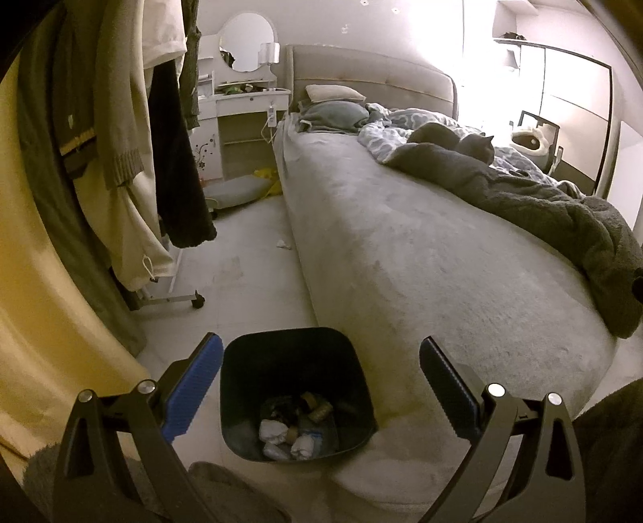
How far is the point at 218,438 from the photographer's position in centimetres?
46.2

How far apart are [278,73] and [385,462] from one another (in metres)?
2.04

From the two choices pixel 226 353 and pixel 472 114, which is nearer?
pixel 226 353

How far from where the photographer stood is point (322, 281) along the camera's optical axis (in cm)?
55.6

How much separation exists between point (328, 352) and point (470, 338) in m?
0.27

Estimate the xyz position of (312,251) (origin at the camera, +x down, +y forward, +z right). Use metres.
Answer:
(-0.039, 0.648, -0.016)

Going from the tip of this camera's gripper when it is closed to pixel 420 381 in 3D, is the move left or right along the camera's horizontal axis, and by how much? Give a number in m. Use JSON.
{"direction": "right", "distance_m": 0.105}

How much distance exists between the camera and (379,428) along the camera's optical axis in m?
0.26

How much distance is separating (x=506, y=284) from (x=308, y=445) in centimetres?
47.2

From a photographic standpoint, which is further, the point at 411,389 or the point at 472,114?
the point at 472,114

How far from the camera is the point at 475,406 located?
2.27 inches

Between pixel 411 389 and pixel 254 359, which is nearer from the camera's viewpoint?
pixel 411 389

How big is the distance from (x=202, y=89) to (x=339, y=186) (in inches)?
62.27

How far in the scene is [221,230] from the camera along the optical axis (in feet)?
3.82

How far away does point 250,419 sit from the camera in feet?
1.44

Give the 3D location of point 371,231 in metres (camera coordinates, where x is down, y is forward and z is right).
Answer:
(-0.057, 0.397, 0.086)

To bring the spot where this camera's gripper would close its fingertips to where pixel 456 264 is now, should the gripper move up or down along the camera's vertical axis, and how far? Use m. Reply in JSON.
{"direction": "up", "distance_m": 0.036}

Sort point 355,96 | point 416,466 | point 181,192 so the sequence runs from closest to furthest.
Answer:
point 416,466
point 181,192
point 355,96

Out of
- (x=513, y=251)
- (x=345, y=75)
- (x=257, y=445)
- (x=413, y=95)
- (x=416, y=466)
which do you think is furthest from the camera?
(x=413, y=95)

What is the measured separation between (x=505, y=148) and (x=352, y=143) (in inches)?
40.11

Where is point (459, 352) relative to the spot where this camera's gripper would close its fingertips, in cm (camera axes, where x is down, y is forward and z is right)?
(5.2, 7.9, 14.3)

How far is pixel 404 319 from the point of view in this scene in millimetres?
273

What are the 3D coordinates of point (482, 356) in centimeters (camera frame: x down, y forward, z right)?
(9.2, 19.8, 16.5)

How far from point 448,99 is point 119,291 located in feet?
8.44

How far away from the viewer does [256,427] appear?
1.512ft

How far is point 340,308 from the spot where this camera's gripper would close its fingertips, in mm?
311

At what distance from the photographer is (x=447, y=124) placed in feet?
4.67
